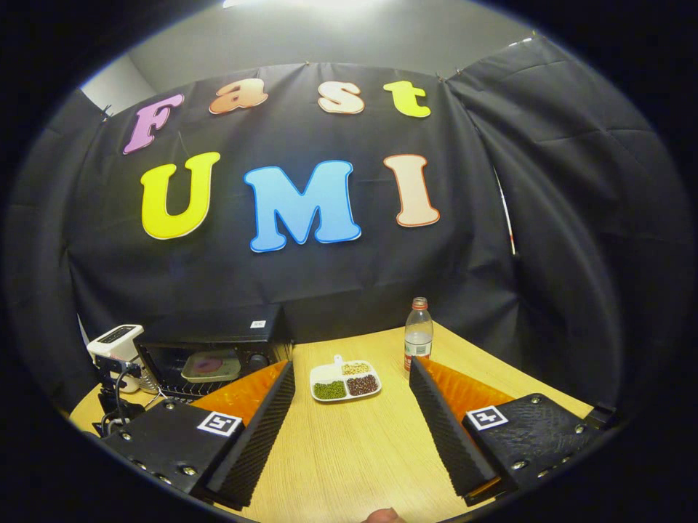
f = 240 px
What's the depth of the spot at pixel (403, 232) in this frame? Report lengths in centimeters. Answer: 72.7 centimeters
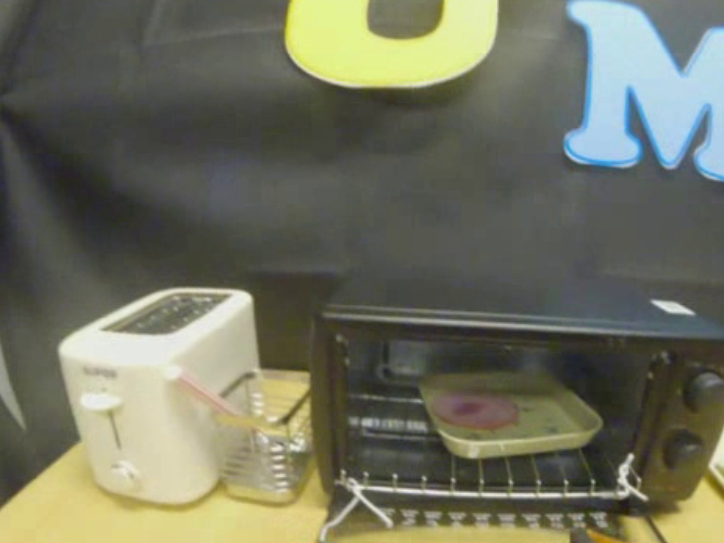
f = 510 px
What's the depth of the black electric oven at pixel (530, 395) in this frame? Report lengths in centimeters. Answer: 51.4 centimeters
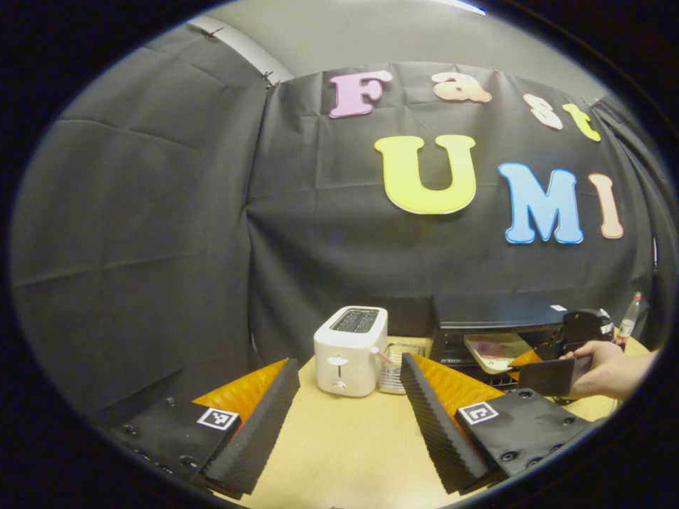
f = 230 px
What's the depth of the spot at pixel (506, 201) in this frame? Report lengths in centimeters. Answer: 60.3 centimeters
